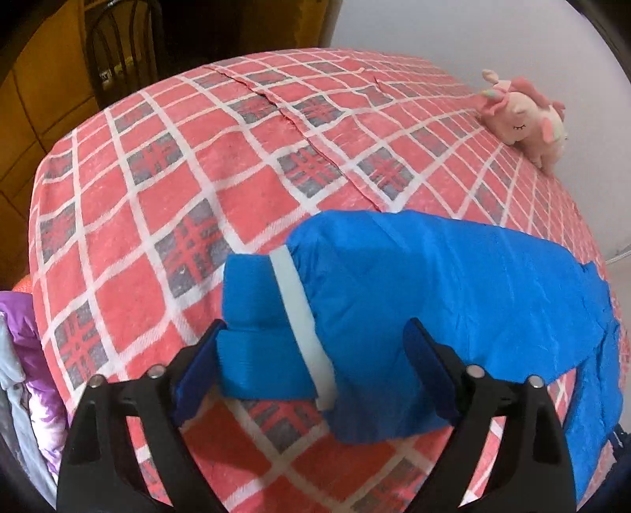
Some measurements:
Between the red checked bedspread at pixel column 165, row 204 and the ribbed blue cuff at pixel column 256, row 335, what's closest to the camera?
ribbed blue cuff
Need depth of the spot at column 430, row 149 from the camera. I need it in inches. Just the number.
8.7
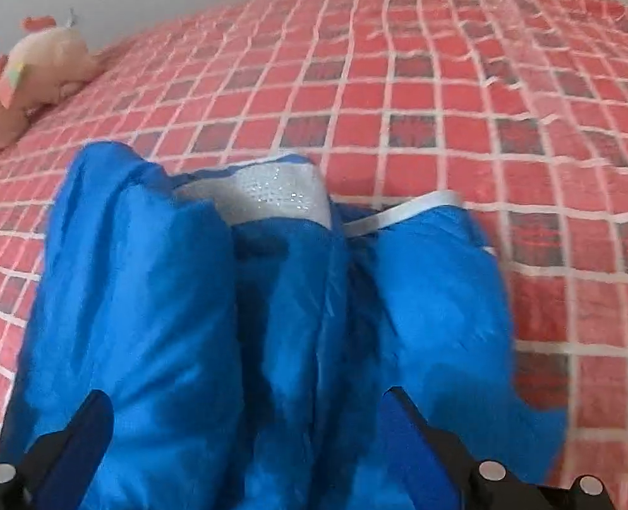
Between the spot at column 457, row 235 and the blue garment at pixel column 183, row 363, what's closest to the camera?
blue garment at pixel column 183, row 363
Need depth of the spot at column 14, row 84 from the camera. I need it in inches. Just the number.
18.4
